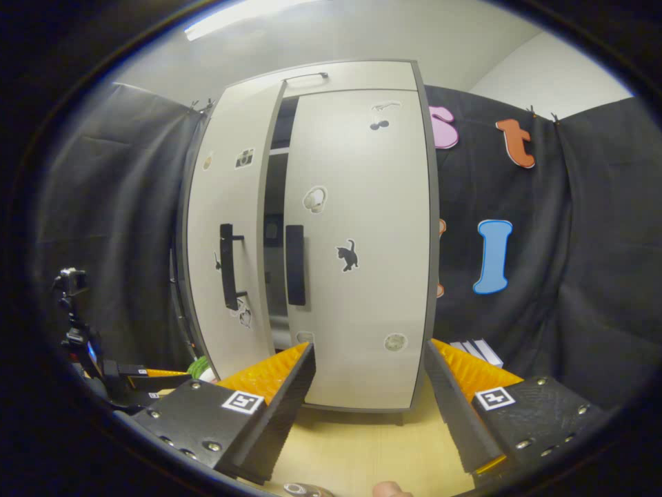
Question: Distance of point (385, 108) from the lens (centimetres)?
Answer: 34.2

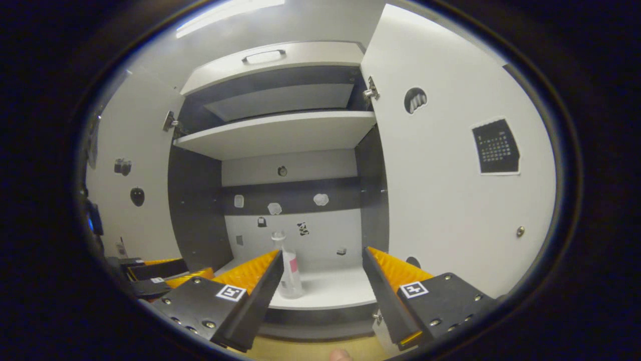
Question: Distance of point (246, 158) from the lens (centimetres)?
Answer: 54.1

